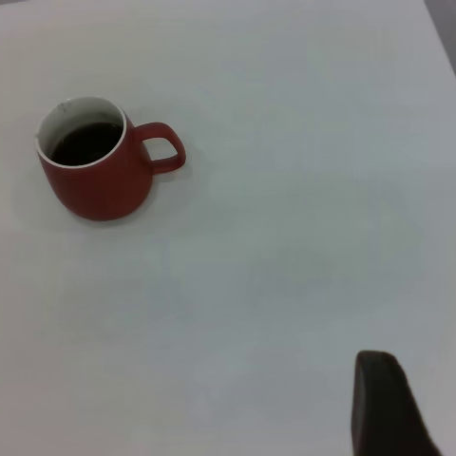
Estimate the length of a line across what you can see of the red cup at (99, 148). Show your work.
Physical span ~ 10.6 cm
Edge pixels: (59, 105), (145, 196)
Span in the image = sqrt((145 - 59)**2 + (196 - 105)**2) = 125 px
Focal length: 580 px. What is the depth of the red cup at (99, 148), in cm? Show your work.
Depth = focal length * physical span / span in the image = 580 * 10.6 / 125 = 49.2 cm
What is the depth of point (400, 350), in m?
0.43
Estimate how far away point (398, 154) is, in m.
0.51
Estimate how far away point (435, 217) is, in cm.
48.2
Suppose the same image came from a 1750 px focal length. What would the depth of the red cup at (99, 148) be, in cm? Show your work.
Depth = focal length * physical span / span in the image = 1750 * 10.6 / 125 = 148.4 cm
